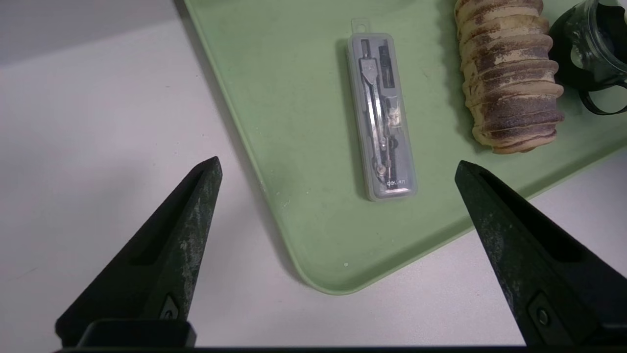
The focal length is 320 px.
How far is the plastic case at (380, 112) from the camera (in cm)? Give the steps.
True size ≈ 12.3 cm
Edge pixels: (370, 32), (392, 197)
Apparent size = sqrt((392 - 370)^2 + (197 - 32)^2) = 166 px
Depth = focal length * true size / apparent size = 320 * 12.3 / 166 = 23.7 cm
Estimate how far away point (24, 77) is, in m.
0.198
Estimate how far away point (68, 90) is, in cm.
20.2
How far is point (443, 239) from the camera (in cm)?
23.4
